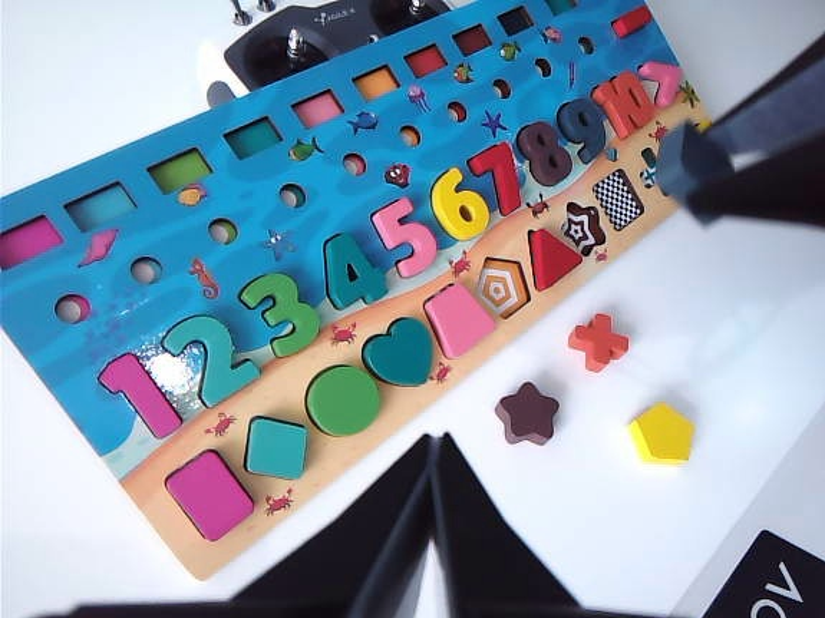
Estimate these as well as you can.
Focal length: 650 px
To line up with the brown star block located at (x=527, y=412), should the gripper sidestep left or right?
right
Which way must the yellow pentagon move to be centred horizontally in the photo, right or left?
left
